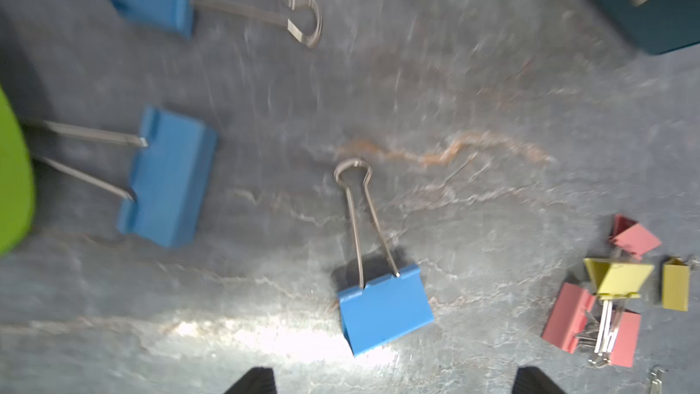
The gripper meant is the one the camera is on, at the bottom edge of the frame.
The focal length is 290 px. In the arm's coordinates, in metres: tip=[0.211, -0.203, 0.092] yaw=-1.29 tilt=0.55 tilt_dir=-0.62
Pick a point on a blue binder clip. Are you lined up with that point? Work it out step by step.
Blue binder clip: pixel (383, 309)
Spot straight below the gripper: (327, 291)
Offset right in the picture ~ 0.027 m
Offset up in the picture ~ -0.008 m
Picture right, in the arm's axes = (cos(yaw), sin(yaw)) = (cos(-1.29), sin(-1.29)) = (0.277, -0.961)
Picture up, in the arm's axes = (-sin(yaw), cos(yaw)) = (0.961, 0.277)
Move = offset right * picture right + offset up * picture up = 0.027 * (0.277, -0.961) + (-0.008) * (0.961, 0.277) = (0.000, -0.028) m
Target = tip + move = (0.211, -0.203) + (0.000, -0.028) = (0.211, -0.231) m
Length of the move = sqrt(0.000**2 + (-0.028)**2) = 0.028 m
Lined up (within 0.02 m)? 0.028 >= 0.02, so no
